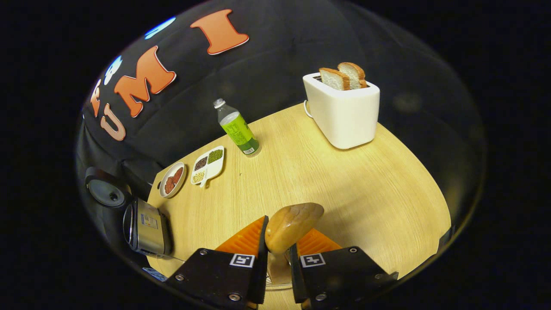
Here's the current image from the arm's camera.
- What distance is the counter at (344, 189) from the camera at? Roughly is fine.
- 245 mm
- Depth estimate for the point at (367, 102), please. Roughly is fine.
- 189 mm
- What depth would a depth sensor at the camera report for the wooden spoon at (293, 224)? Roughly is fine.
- 89 mm
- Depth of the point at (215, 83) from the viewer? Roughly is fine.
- 430 mm
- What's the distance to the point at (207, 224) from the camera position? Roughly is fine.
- 300 mm
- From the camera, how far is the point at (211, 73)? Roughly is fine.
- 394 mm
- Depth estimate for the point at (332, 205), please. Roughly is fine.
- 234 mm
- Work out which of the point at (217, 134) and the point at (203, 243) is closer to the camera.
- The point at (203, 243)
